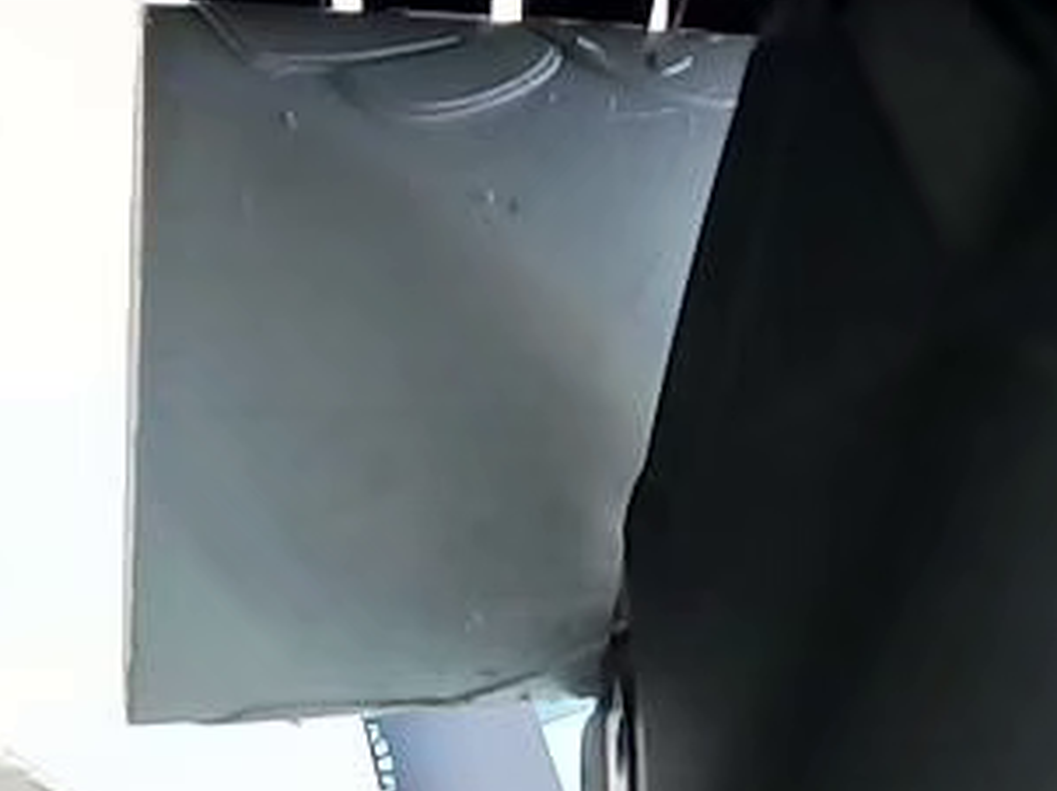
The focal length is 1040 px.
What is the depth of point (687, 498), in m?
0.07
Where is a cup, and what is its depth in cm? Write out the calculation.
Position in the image: (372, 372)
Opposite edges: (423, 705), (448, 22)
Span in pixels = √((448 − 423)² + (705 − 22)²) = 683 px
True span ≈ 6.3 cm
Depth = focal length × true span ÷ span in pixels = 1040 × 6.3 ÷ 683 = 9.6 cm
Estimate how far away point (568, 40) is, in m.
0.10
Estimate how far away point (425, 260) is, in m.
0.09
